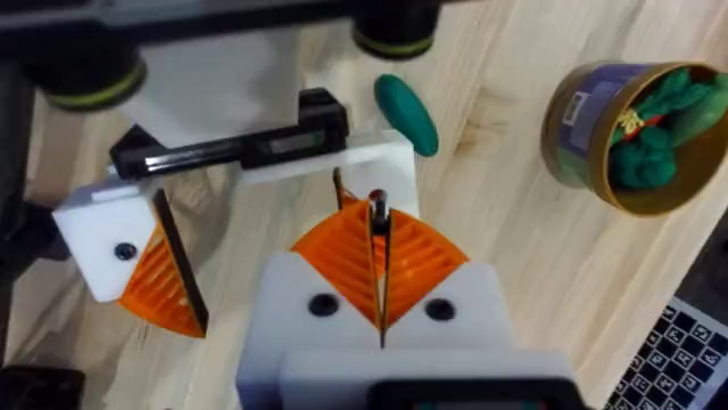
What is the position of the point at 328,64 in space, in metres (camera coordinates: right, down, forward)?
(-0.036, -0.118, 0.366)

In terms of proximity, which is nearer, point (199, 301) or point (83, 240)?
point (83, 240)

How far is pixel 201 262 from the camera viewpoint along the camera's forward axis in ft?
1.33

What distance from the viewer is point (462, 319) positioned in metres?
0.11

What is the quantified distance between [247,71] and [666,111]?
0.39 metres

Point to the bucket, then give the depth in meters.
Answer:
[580, 125], 0.384 meters

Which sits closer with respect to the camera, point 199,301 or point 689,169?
point 199,301

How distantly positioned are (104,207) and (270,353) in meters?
0.14

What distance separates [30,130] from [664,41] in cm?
60.5

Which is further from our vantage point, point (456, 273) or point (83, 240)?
point (83, 240)

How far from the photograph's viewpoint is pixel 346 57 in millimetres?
368

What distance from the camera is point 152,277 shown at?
21.7 centimetres

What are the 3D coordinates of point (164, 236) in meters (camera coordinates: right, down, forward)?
(-0.103, 0.019, 0.209)

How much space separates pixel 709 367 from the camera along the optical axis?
1286 mm

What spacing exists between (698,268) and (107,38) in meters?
2.58

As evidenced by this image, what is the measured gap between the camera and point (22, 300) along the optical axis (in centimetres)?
37.7

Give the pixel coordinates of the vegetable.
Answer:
(406, 114)

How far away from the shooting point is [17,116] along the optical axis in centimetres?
31.9

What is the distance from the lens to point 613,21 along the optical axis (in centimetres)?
41.8
